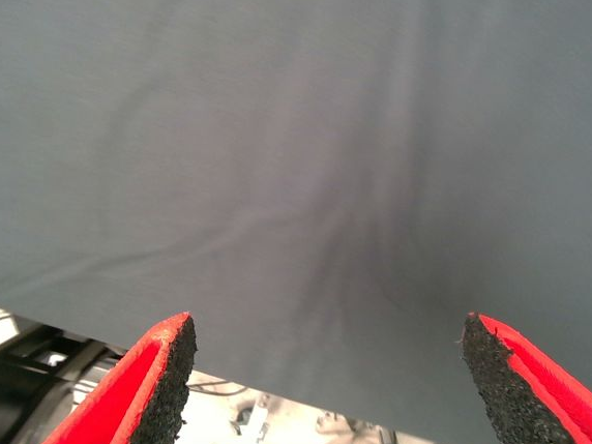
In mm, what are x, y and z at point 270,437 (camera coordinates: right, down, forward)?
(-102, 864, 1566)

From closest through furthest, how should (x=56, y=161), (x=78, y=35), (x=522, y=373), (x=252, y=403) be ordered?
(x=522, y=373) → (x=78, y=35) → (x=56, y=161) → (x=252, y=403)

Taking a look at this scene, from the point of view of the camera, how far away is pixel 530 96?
22.5 centimetres

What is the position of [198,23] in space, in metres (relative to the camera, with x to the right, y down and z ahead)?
(-0.052, -0.106, 0.214)

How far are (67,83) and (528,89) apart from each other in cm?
25.8

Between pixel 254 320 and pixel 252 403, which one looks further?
pixel 252 403

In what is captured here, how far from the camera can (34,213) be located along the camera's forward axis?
24.6cm

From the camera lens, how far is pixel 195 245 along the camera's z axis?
0.25 meters

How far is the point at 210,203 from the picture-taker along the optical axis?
24.4cm

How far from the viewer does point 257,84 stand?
0.22 m

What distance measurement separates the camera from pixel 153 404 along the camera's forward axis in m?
0.07

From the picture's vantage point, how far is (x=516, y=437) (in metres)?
0.07

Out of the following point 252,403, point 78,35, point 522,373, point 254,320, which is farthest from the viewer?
point 252,403

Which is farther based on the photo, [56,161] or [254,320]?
[254,320]

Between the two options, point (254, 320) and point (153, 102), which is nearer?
point (153, 102)

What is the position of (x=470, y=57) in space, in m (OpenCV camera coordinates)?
(0.095, -0.090, 0.219)

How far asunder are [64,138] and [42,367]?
495mm

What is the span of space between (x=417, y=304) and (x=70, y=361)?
1.942 feet

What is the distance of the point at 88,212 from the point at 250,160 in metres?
0.11

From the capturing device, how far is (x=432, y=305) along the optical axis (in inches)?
10.43

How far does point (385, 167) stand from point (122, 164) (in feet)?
0.51

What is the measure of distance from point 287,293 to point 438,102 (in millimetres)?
148

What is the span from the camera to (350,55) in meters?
0.22
